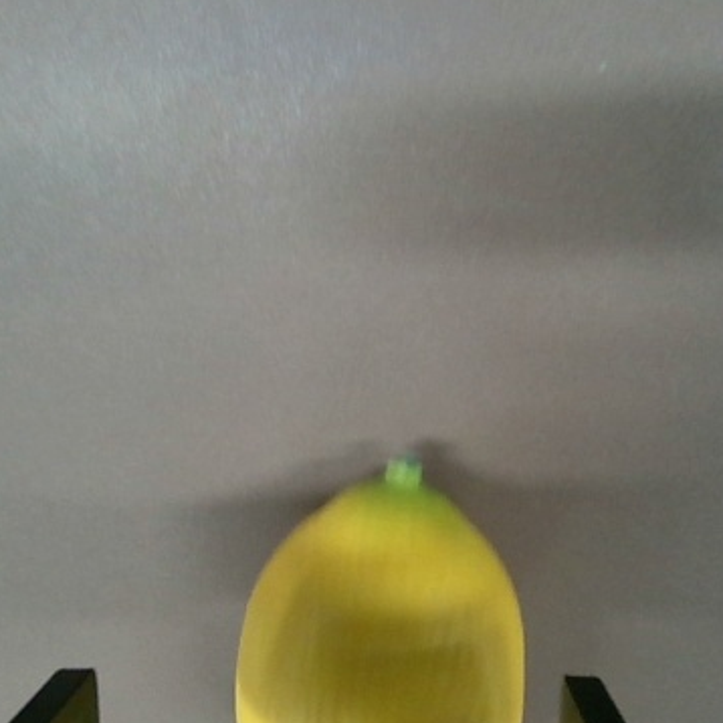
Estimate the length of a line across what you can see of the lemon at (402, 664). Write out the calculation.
Real size ~ 6.0 cm
Endpoints: (237, 664), (522, 664)
Size in the image = 522 - 237 = 285 px
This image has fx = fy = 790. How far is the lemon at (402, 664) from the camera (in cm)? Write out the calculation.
Depth = focal length * real size / size in the image = 790 * 6.0 / 285 = 16.6 cm
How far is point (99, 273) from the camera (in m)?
0.176
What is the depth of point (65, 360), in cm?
18.4
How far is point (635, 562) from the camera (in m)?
0.187
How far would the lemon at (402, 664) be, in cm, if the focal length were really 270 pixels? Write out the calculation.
Depth = focal length * real size / size in the image = 270 * 6.0 / 285 = 5.7 cm
